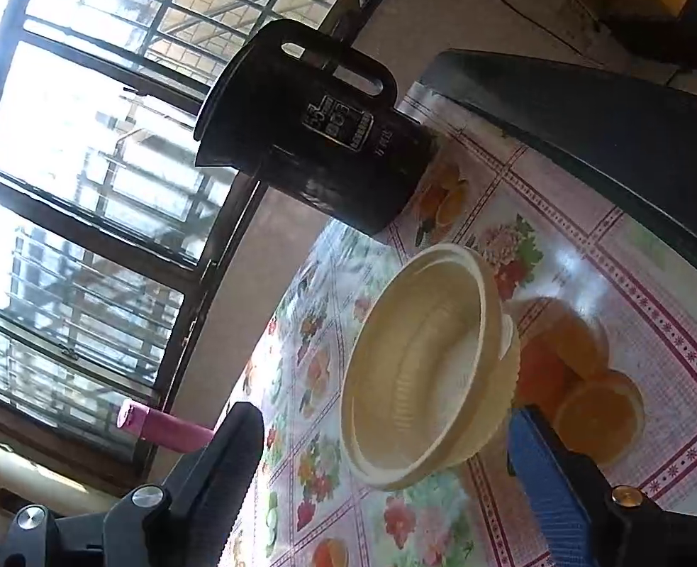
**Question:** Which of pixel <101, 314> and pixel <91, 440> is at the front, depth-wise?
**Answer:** pixel <101, 314>

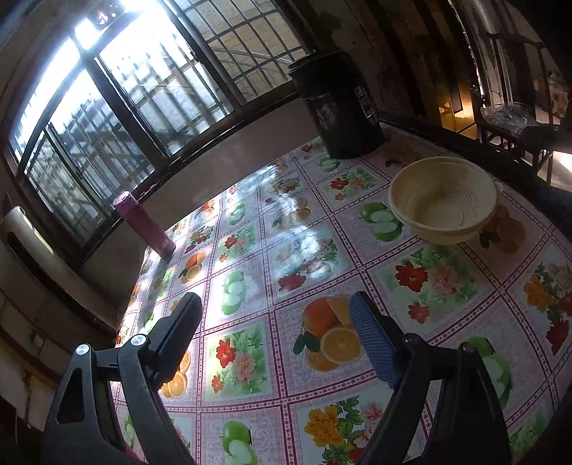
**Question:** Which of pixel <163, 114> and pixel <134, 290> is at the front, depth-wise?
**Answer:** pixel <134, 290>

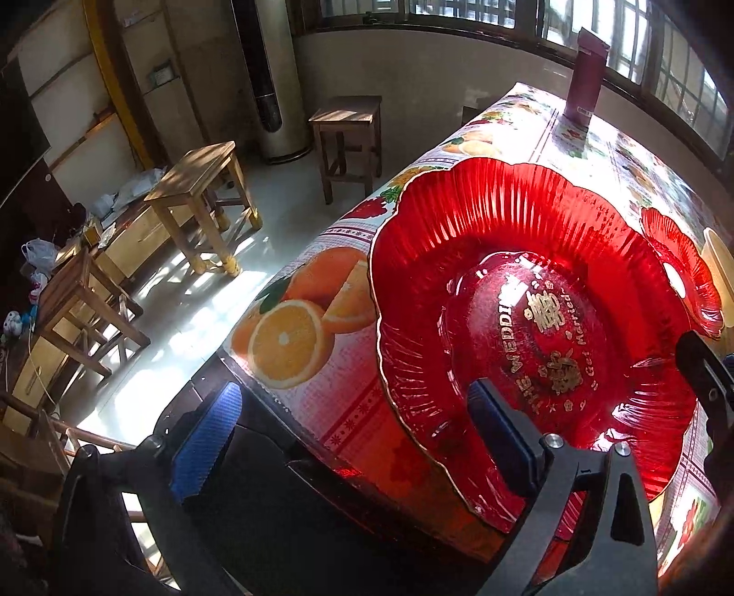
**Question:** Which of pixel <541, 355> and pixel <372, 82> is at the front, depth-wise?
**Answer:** pixel <541, 355>

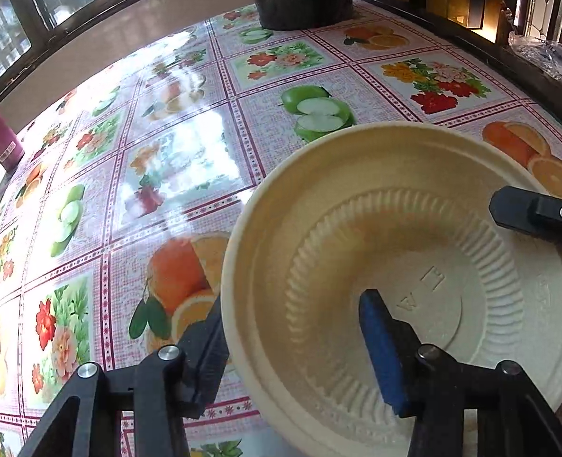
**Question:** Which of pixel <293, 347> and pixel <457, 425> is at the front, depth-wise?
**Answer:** pixel <457, 425>

